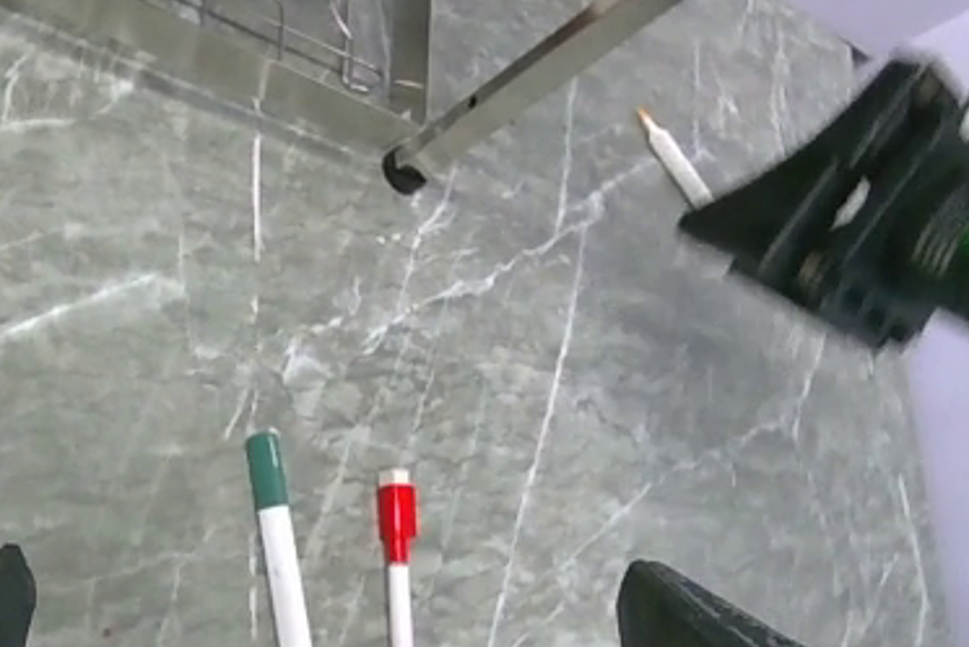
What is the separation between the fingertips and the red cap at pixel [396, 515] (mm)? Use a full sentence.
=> The red cap at pixel [396, 515] is located 294 mm from the end effector's fingertips.
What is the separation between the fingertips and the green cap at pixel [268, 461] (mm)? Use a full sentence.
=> The green cap at pixel [268, 461] is located 263 mm from the end effector's fingertips.
